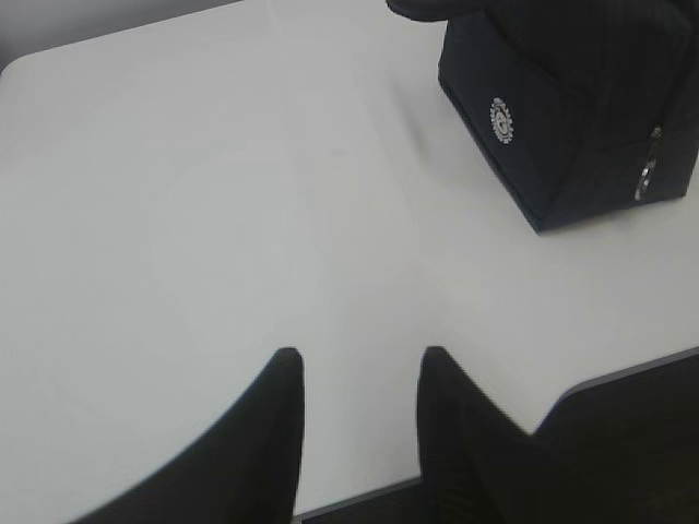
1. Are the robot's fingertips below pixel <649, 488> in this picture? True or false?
False
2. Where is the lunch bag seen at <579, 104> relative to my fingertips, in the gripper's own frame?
Right by 13.7 centimeters; up by 3.7 centimeters; forward by 24.2 centimeters
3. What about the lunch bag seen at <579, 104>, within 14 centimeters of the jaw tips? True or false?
False
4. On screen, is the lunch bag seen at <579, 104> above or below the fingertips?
Above
